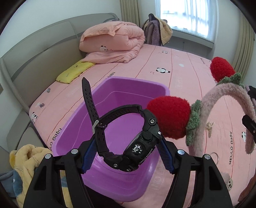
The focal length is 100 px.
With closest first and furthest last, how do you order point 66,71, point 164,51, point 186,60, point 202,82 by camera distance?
point 202,82, point 66,71, point 186,60, point 164,51

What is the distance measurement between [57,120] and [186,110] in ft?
2.051

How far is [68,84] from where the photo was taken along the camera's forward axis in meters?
0.726

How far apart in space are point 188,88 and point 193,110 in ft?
2.055

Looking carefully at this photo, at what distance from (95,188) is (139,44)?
1358 mm

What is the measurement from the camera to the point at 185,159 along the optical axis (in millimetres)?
60

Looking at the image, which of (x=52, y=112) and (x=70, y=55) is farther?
(x=70, y=55)

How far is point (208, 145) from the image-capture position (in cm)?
32.0

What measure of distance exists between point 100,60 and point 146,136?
1.013m

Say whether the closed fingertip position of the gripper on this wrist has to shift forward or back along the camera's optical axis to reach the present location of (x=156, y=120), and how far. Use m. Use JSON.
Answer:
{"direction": "back", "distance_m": 0.042}

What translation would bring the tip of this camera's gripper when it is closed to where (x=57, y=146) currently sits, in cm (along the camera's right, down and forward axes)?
(-19.1, 7.2, 6.6)

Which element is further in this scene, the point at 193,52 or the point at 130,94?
the point at 193,52

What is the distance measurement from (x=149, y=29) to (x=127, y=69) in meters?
1.049

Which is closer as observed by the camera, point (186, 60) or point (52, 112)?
point (52, 112)

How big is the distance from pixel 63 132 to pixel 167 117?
0.261 meters

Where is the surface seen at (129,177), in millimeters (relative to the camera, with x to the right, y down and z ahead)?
(6, 256, 290)

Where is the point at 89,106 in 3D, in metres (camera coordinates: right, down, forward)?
(-0.050, -0.001, 0.120)

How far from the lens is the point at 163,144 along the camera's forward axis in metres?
0.086

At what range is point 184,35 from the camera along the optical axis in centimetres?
157.2

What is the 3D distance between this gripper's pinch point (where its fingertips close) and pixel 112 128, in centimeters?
31.9

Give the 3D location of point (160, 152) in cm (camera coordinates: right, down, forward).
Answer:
(3.4, 4.8, 9.2)

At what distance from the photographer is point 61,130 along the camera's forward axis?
8.94 inches

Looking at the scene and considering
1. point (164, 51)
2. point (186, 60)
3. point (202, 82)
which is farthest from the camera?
point (164, 51)

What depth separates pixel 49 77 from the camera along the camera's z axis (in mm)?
723

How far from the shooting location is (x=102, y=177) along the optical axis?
11.31 inches

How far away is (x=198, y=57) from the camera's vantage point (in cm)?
104.1

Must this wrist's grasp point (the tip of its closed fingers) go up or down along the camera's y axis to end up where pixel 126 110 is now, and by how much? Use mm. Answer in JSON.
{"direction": "up", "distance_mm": 30}
